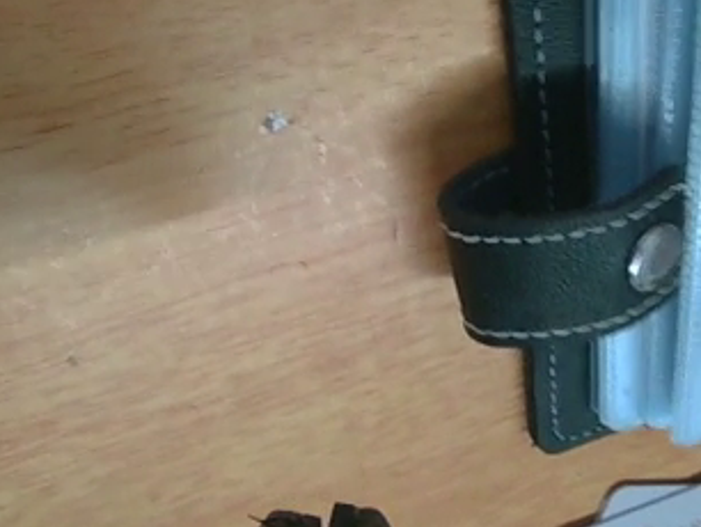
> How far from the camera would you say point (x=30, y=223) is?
0.115 metres
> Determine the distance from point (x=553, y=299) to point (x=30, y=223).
0.069 metres
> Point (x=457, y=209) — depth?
0.123 metres
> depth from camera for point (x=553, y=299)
0.120 metres
